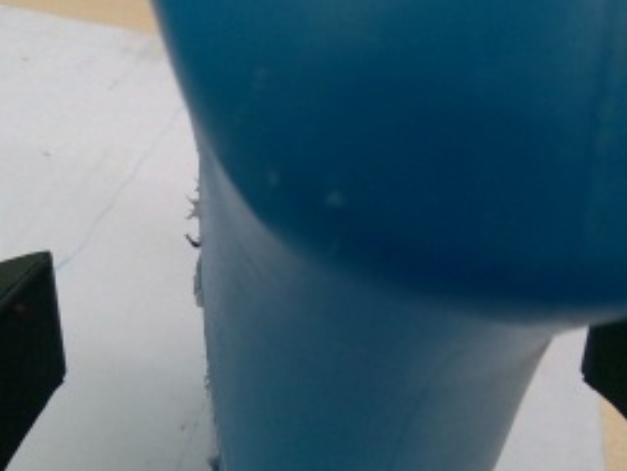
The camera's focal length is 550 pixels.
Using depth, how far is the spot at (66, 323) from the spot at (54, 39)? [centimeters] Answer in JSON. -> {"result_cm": 21.6}
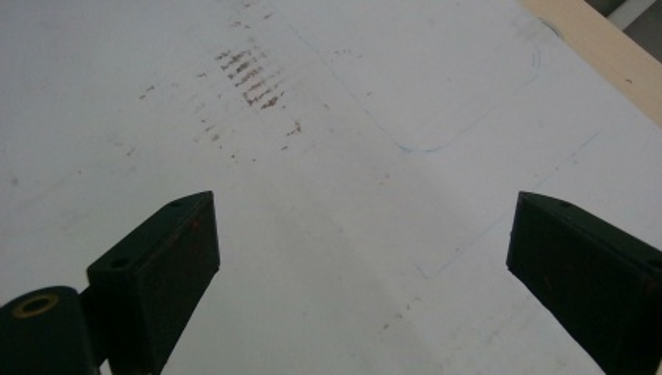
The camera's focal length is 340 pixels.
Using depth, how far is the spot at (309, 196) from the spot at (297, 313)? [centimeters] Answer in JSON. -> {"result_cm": 8.7}
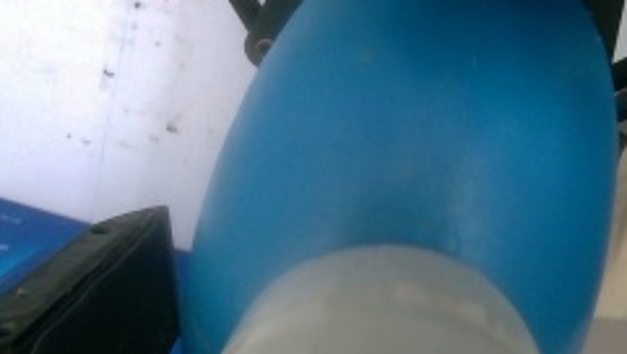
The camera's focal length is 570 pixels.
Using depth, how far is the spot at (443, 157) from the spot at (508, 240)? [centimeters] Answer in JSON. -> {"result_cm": 1.4}
